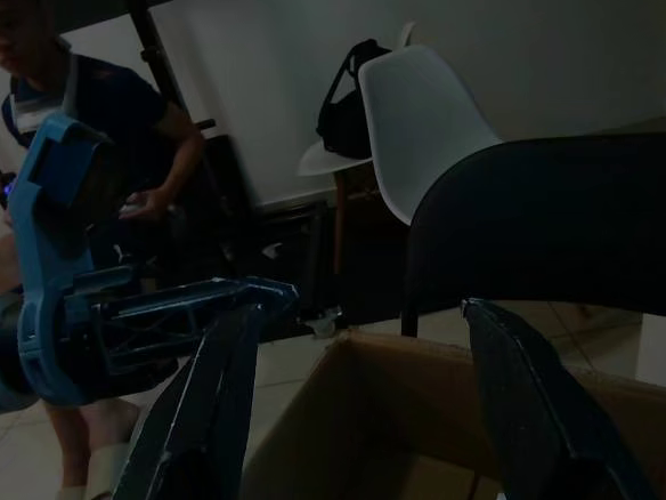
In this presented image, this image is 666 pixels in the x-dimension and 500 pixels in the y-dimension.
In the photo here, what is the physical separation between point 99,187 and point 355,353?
0.34 metres

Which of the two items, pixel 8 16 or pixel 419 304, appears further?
pixel 8 16

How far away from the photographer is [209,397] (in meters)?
0.07

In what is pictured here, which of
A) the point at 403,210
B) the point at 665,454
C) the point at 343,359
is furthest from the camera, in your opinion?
the point at 403,210

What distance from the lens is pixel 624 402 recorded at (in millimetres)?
363

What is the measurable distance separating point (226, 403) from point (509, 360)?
0.05 meters

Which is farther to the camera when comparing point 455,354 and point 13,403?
point 455,354

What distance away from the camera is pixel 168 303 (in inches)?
7.49

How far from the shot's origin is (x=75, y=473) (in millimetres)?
1020

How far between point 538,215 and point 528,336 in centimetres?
43.2

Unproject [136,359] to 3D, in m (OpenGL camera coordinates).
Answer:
(-0.083, -0.046, -0.193)

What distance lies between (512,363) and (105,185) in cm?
20.2

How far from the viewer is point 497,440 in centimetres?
9.1

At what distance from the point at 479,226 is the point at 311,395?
10.02 inches

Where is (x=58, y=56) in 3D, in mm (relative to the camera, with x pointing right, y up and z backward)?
(-676, 476, -1123)

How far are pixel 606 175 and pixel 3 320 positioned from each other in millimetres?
486

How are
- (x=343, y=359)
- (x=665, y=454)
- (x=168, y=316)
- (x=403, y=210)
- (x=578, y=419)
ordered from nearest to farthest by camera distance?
(x=578, y=419), (x=168, y=316), (x=665, y=454), (x=343, y=359), (x=403, y=210)

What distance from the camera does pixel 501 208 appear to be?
19.60 inches

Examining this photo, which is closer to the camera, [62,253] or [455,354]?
[62,253]

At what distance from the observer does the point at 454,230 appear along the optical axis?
1.714ft

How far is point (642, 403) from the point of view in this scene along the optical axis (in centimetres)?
35.6

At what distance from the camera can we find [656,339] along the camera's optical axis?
0.78 meters

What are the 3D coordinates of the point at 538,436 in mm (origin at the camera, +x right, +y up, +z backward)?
(33, -30, -74)
